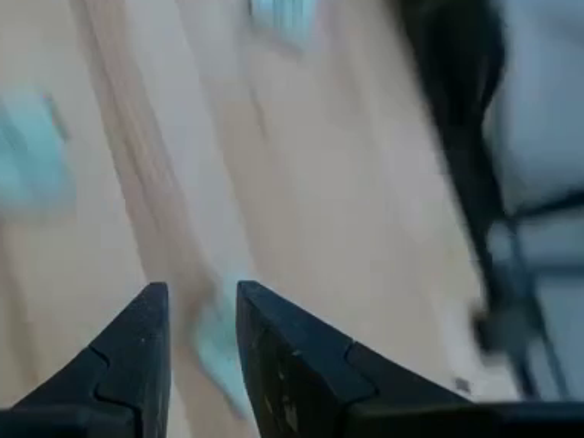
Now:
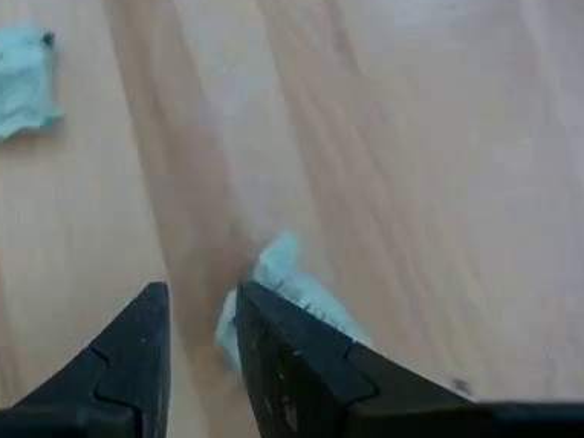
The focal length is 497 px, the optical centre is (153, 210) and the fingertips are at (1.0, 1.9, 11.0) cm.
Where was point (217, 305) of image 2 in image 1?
[191, 332]
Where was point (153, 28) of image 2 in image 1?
[129, 100]
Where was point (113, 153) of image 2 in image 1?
[105, 206]
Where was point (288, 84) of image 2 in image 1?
[228, 157]
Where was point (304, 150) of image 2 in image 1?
[241, 208]
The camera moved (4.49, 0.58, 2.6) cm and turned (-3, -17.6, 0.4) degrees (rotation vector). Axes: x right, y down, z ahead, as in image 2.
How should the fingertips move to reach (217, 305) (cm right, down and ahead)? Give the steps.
Same point in image 1: (191, 332)
Lens distortion: small
Corrected for the turn = (191, 332) rotated by (3, 17.6, -0.4) degrees = (353, 312)
Disparity in x = 353 − 217 = 136 px
Pixels from centre = 353 − 153 = 200 px
Depth = (focal length × move right − pixels from centre × move ahead) ÷ disparity = (497 × 4.49 − 200 × 2.6) ÷ 136 = (2231.53 − 520) ÷ 136 = 1711.53 ÷ 136 = 12.6 cm
Right of the camera = (x − centre x) × depth ÷ focal length = (217 − 153) × 12.6 ÷ 497 = 1.6 cm
Down from the camera = (y − centre y) × depth ÷ focal length = (305 − 210) × 12.6 ÷ 497 = 2.4 cm
Offset = (right, down, depth) − fingertips = (1.6, 2.4, 12.6) − (1.0, 1.9, 11.0) = (0.6, 0.5, 1.6) cm
If I closed now, would that point be between the fingertips? maybe
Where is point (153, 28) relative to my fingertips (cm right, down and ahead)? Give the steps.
Same point in image 1: (129, 100)
Lens distortion: small
Corrected for the turn = (129, 100) rotated by (3, 17.6, -0.4) degrees = (284, 68)
Disparity in x = 284 − 153 = 131 px
Pixels from centre = 284 − 153 = 131 px
Depth = (focal length × move right − pixels from centre × move ahead) ÷ disparity = (497 × 4.49 − 131 × 2.6) ÷ 131 = (2231.53 − 340.6) ÷ 131 = 1890.93 ÷ 131 = 14.4 cm
Right of the camera = (x − centre x) × depth ÷ focal length = (153 − 153) × 14.4 ÷ 497 = 0.0 cm
Down from the camera = (y − centre y) × depth ÷ focal length = (28 − 210) × 14.4 ÷ 497 = -5.3 cm
Offset = (right, down, depth) − fingertips = (0.0, -5.3, 14.4) − (1.0, 1.9, 11.0) = (-1.0, -7.2, 3.4) cm
If I closed now, would that point be between the fingertips? no
